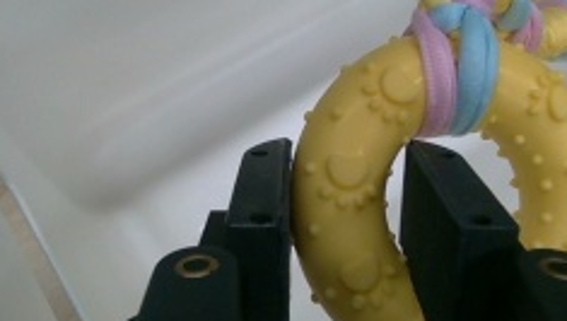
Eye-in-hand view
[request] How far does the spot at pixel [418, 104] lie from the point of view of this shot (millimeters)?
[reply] 86 millimeters
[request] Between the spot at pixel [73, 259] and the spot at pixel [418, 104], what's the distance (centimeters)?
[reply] 17.9 centimeters
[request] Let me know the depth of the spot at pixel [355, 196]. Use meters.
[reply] 0.085 meters
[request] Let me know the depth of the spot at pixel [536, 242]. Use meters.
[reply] 0.089 meters
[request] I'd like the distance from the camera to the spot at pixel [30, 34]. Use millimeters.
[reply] 189 millimeters
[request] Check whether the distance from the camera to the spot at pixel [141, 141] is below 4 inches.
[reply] nope
